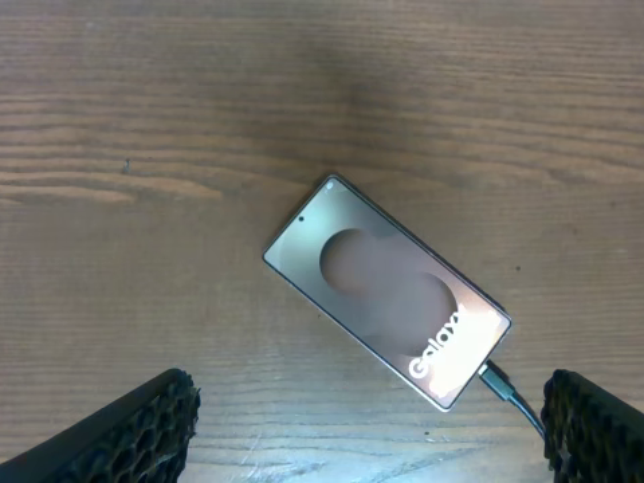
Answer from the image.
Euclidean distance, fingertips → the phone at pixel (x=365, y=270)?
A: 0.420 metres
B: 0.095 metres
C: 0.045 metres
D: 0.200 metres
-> D
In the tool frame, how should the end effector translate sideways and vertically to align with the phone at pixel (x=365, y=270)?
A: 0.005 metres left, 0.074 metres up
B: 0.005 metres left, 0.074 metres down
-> B
